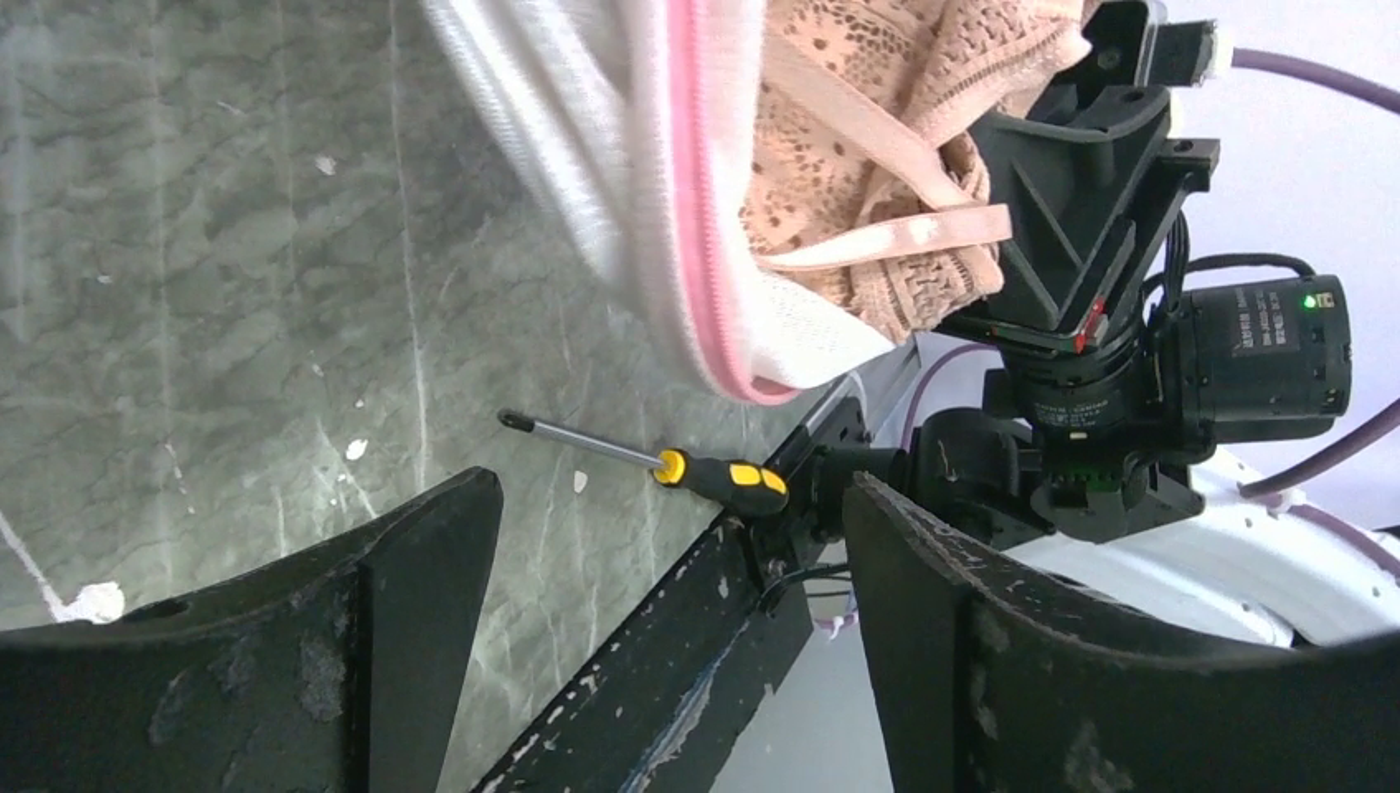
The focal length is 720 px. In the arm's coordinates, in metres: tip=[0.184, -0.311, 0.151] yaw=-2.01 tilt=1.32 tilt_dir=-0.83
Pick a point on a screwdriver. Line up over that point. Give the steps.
Screwdriver: at (737, 483)
Going straight down, the gripper lands at: (315, 506)
Error right in the image ≈ 0.212 m
Error up in the image ≈ 0.028 m
Image right, in the arm's axes = (cos(yaw), sin(yaw)) = (cos(-2.01), sin(-2.01)) = (-0.425, -0.905)
Image up, in the arm's axes = (-sin(yaw), cos(yaw)) = (0.905, -0.425)
Move = error right * image right + error up * image up = 0.212 * (-0.425, -0.905) + 0.028 * (0.905, -0.425) = (-0.065, -0.204) m
Goal = tip + move = (0.184, -0.311) + (-0.065, -0.204) = (0.119, -0.515) m
Length of the move = sqrt((-0.065)^2 + (-0.204)^2) = 0.214 m
Lined up already (within 0.02 m)? 0.214 >= 0.02, so no
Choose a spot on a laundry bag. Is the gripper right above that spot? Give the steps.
Laundry bag: at (737, 139)
Going straight down, the gripper lands at: (315, 506)
Error right in the image ≈ -0.032 m, after correcting for the viewing angle (in raw pixels, the point is right of the landing spot)
Error up in the image ≈ 0.051 m
Image right, in the arm's axes = (cos(yaw), sin(yaw)) = (cos(-2.01), sin(-2.01)) = (-0.425, -0.905)
Image up, in the arm's axes = (-sin(yaw), cos(yaw)) = (0.905, -0.425)
Move = error right * image right + error up * image up = -0.032 * (-0.425, -0.905) + 0.051 * (0.905, -0.425) = (0.060, 0.007) m
Goal = tip + move = (0.184, -0.311) + (0.060, 0.007) = (0.244, -0.304) m
Length of the move = sqrt(0.060^2 + 0.007^2) = 0.060 m
Lined up (within 0.02 m)? 0.060 >= 0.02, so no
